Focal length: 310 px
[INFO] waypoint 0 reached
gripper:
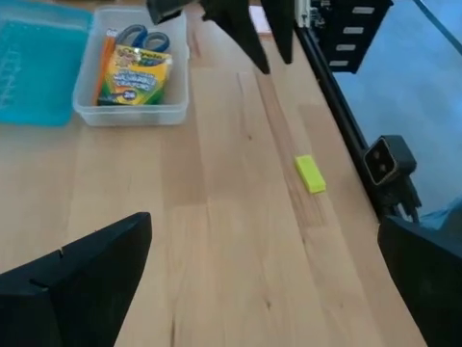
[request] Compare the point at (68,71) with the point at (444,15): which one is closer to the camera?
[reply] point at (68,71)
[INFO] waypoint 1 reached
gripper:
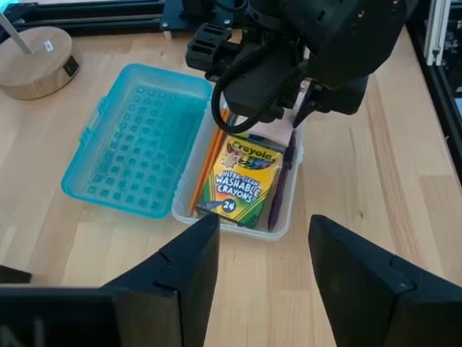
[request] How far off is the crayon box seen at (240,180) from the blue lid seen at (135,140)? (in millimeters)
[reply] 170
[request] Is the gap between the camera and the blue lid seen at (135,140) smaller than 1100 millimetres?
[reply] Yes
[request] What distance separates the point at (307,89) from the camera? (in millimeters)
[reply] 332
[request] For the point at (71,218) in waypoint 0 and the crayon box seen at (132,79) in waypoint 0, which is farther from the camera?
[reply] crayon box seen at (132,79) in waypoint 0
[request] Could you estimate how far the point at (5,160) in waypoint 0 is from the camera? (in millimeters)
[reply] 349
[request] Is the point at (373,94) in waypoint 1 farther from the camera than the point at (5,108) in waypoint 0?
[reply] Yes
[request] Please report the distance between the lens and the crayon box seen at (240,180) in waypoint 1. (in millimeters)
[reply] 359
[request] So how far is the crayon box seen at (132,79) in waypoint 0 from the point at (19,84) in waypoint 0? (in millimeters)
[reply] 150
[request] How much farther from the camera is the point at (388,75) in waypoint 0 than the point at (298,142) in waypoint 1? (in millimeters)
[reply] 1419
